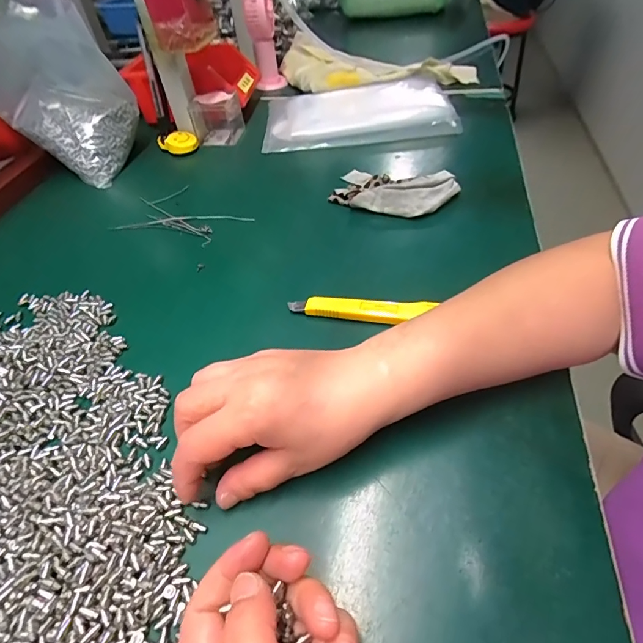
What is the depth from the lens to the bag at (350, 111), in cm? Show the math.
Edge pixels: (264, 136), (457, 113)
Physical size parallel to the image plane ~ 28.1 cm
Size in pixels = sqrt((457 - 264)**2 + (136 - 113)**2) = 194 px
Focal length ~ 410 px
Distance = focal length * physical size / size in pixels = 410 * 28.1 / 194 = 59.4 cm
